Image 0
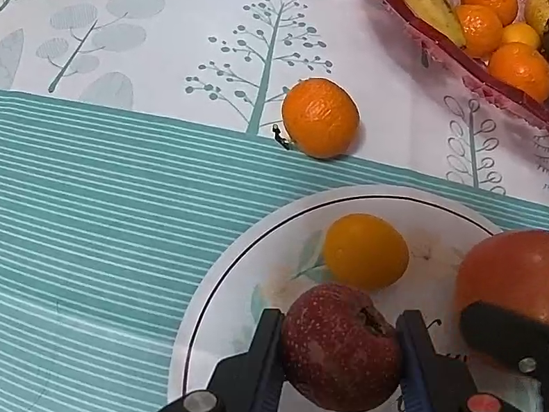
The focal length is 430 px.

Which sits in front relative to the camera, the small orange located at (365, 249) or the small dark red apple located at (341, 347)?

The small dark red apple.

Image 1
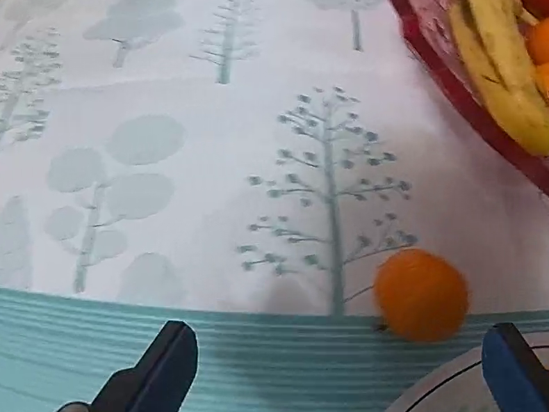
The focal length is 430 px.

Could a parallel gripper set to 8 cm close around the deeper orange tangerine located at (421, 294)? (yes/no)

Yes.

